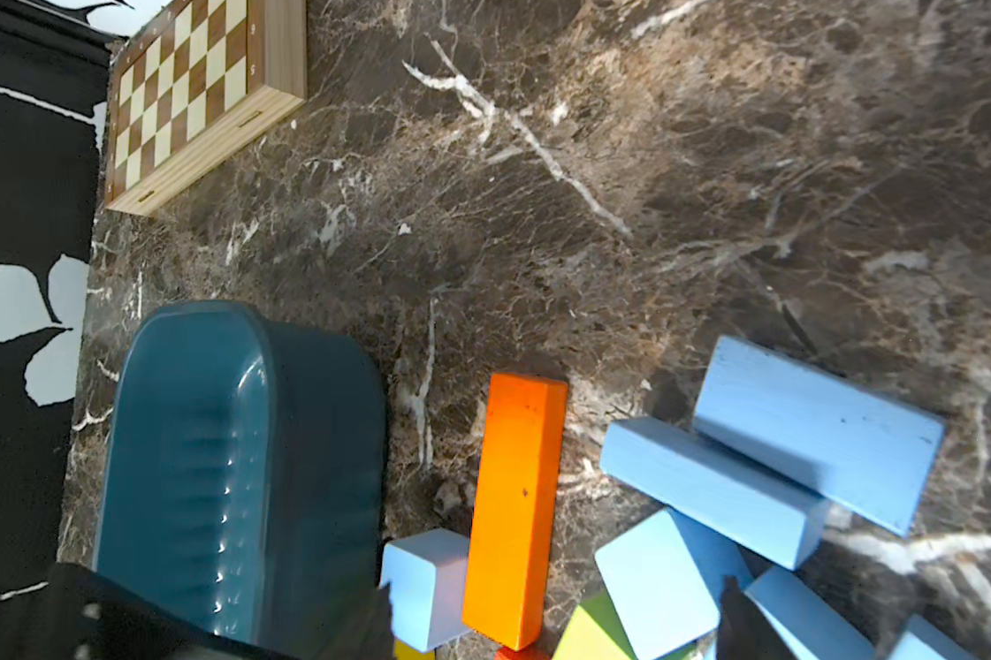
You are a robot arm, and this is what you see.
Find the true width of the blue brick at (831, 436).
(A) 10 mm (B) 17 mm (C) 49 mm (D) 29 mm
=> (D)
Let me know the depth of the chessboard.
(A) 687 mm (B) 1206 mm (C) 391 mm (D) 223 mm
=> (C)
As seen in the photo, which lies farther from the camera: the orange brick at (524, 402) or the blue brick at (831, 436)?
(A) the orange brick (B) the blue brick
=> (A)
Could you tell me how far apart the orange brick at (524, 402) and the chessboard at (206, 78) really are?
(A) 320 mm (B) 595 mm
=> (A)
